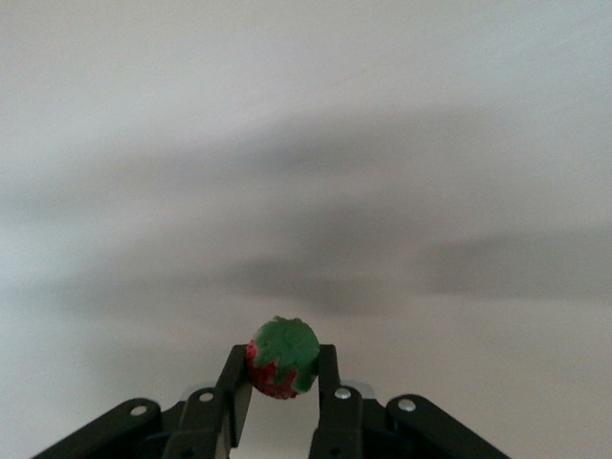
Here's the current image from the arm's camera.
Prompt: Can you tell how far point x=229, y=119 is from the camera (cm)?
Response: About 24.0 cm.

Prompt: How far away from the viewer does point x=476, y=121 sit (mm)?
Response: Roughly 191 mm.

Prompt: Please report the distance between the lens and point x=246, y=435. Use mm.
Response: Point x=246, y=435 sits about 324 mm away.

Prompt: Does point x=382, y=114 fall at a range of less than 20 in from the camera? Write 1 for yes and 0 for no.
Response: 1

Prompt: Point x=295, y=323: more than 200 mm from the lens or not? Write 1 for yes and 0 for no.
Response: 0

